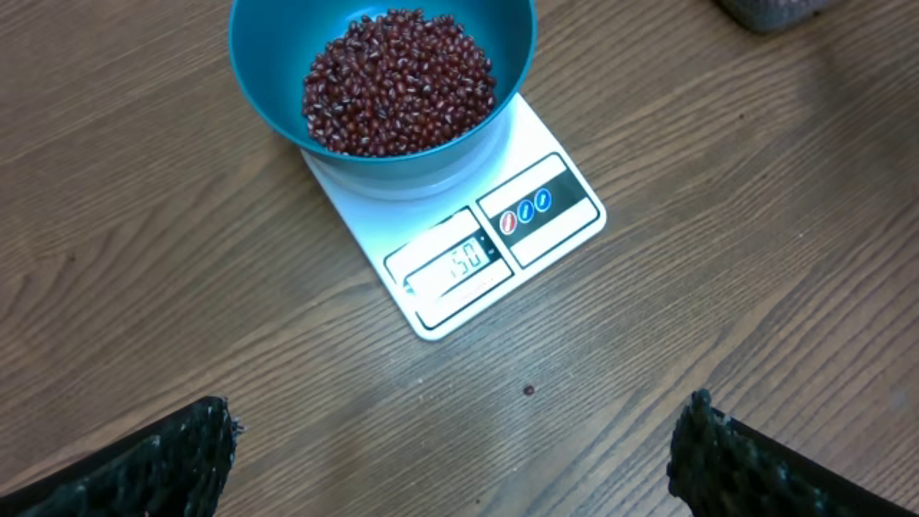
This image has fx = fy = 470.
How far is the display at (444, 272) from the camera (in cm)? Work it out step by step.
Physical size ≈ 5.1 cm
Edges: (415, 292), (481, 249)
Size in pixels = √((481 − 415)² + (292 − 249)²) = 79 px
Distance from the camera = focal length × physical size / size in pixels = 470 × 5.1 / 79 = 30.3 cm
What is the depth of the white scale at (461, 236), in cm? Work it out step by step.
Physical size ≈ 15.1 cm
Edges: (365, 251), (549, 130)
Size in pixels = √((549 − 365)² + (251 − 130)²) = 220 px
Distance from the camera = focal length × physical size / size in pixels = 470 × 15.1 / 220 = 32.3 cm
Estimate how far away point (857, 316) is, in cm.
31.5
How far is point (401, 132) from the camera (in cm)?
28.5
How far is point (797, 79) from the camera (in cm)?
36.5
